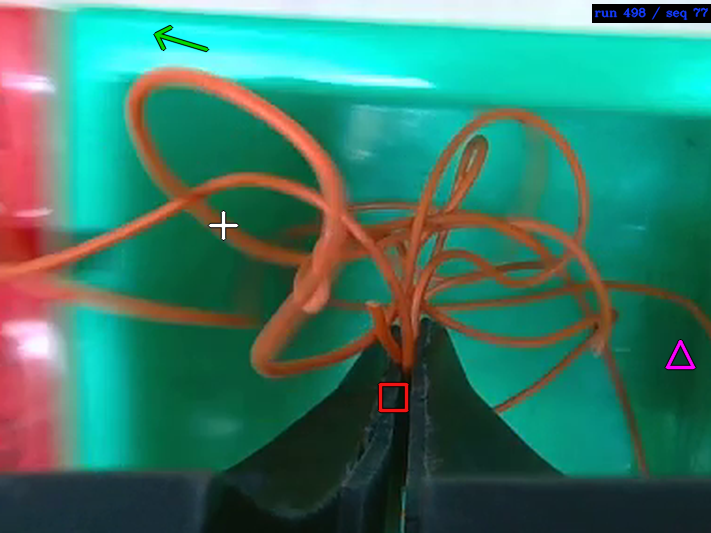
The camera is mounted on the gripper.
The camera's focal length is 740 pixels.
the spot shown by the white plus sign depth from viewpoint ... 141 millimetres
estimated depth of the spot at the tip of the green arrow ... 106 millimetres
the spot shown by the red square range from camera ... 102 millimetres
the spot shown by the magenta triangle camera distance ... 167 millimetres
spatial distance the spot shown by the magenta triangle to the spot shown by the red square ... 96 millimetres
